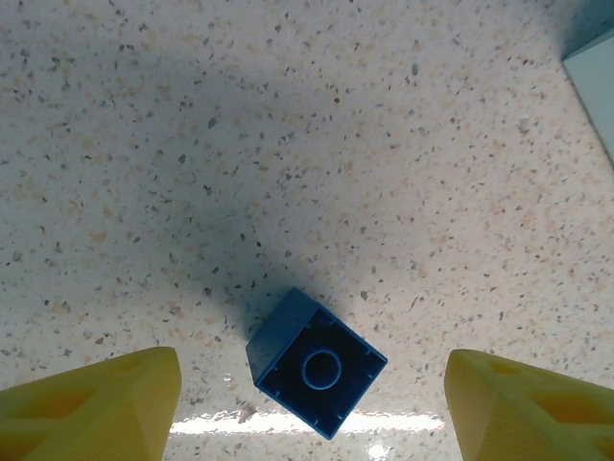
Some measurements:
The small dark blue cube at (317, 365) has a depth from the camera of 125 millimetres.
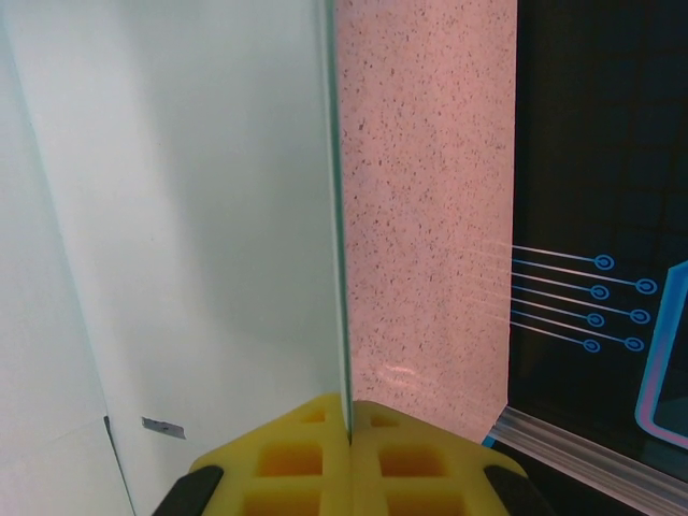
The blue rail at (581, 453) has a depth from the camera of 536 millimetres.
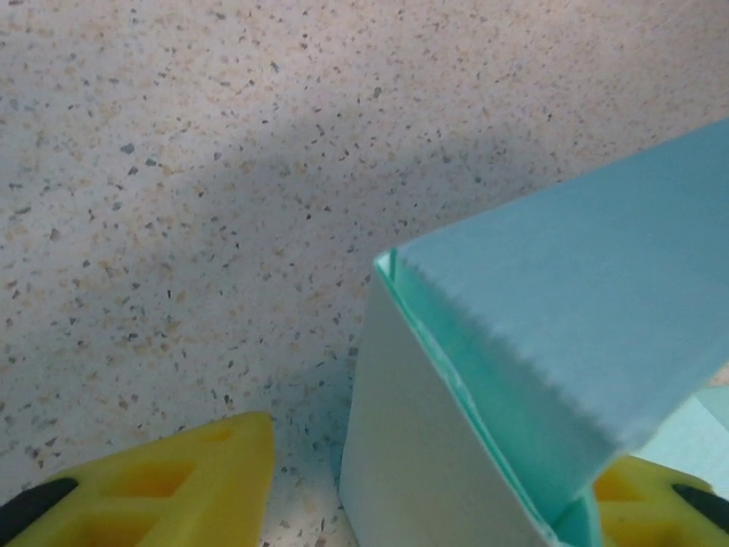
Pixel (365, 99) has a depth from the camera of 199 millimetres.
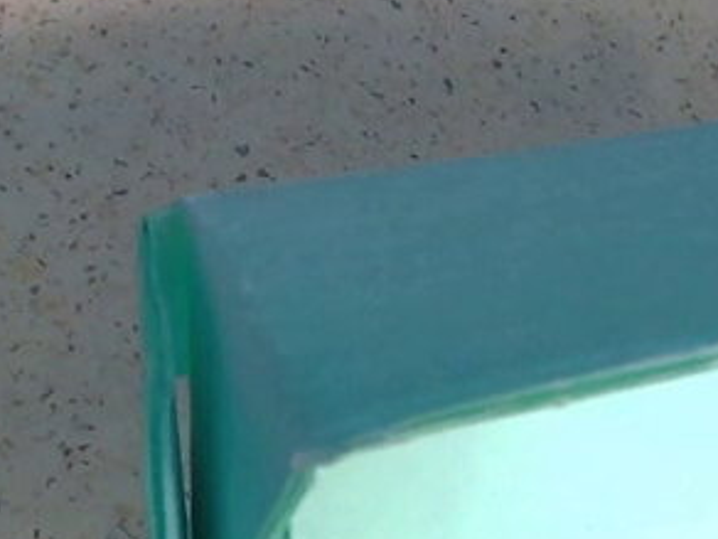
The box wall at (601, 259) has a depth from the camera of 70 millimetres.
